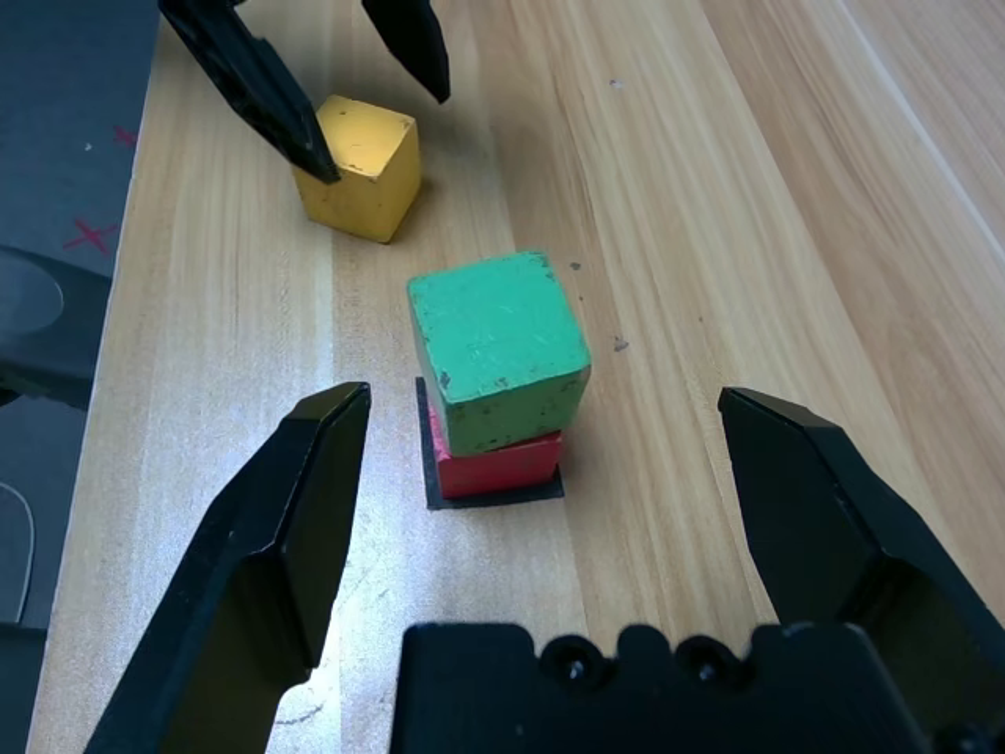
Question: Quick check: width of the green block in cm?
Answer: 4.5 cm

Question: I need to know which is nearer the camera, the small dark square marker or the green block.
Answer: The green block

